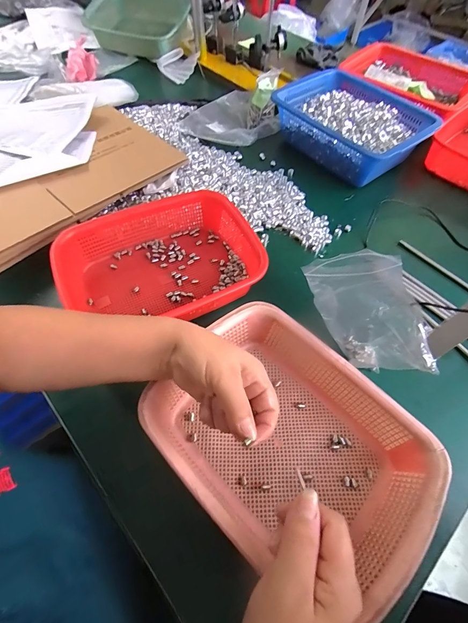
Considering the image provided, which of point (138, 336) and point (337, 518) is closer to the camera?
point (337, 518)

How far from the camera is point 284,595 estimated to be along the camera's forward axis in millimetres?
192

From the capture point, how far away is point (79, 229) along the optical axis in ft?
1.58

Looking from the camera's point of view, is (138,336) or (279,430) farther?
(279,430)

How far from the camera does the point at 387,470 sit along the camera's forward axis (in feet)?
1.23

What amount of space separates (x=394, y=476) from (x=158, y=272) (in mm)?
437

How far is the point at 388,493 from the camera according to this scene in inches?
14.03

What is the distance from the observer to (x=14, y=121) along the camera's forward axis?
0.69 meters

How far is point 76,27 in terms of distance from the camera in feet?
3.18

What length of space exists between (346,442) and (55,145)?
72.1 centimetres

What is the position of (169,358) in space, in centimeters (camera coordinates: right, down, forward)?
(-6.3, 4.6, 30.4)

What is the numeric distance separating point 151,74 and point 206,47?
18.7 centimetres

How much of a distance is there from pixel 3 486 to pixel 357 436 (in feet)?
1.21

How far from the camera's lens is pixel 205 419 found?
0.30 m

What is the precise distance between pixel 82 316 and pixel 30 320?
48mm

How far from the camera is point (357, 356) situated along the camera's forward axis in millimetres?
455

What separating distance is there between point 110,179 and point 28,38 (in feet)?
2.69

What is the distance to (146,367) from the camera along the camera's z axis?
1.017 ft

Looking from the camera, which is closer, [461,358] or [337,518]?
[337,518]

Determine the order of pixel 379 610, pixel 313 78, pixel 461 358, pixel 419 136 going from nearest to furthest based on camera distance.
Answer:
pixel 379 610 < pixel 461 358 < pixel 419 136 < pixel 313 78

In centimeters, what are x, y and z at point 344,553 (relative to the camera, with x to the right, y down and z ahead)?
(7.4, 16.1, 20.8)

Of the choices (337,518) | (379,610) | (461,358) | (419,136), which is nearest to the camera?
(337,518)

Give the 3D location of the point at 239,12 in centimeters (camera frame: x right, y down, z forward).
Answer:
(1.6, -83.5, 87.1)
